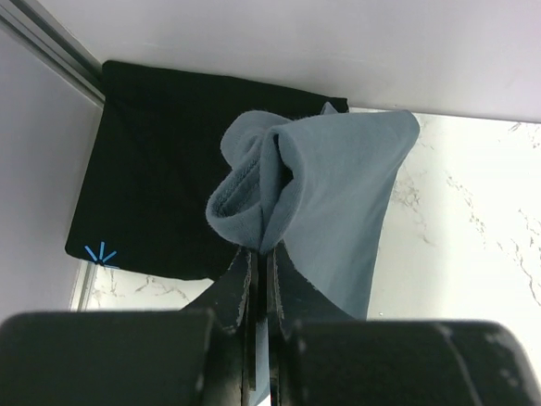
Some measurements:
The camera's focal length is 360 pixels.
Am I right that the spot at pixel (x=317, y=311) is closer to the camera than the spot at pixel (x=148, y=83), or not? Yep.
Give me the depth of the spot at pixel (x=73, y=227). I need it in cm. 40.7
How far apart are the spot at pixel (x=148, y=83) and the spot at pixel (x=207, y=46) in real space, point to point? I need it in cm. 9.3
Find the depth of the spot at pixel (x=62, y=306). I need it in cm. 41.9
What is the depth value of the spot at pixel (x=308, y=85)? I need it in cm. 39.3
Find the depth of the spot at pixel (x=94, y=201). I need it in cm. 40.8
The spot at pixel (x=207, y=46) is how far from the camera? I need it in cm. 34.8
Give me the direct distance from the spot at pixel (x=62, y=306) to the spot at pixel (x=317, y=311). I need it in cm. 43.6
